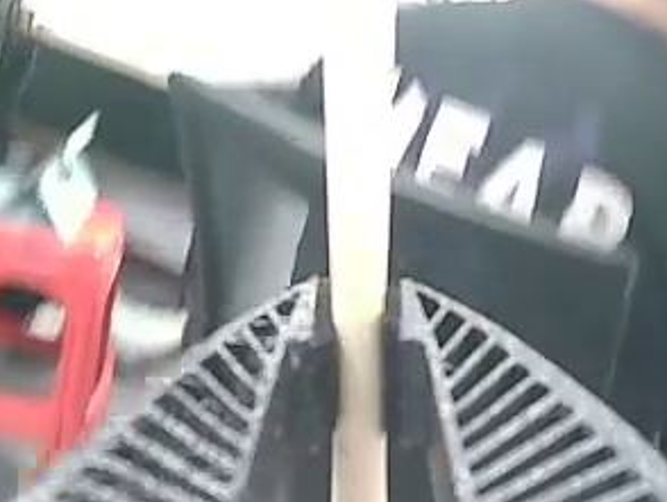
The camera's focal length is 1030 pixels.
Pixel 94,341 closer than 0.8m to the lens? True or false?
false

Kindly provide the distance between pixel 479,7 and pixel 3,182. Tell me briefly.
1.00m or so.

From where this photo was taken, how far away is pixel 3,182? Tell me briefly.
Roughly 1.58m.

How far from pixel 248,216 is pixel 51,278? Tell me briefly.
It's about 0.72m.

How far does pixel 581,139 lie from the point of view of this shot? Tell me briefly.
Close to 0.74m.

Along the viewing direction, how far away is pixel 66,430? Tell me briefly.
Estimated at 1.56m.

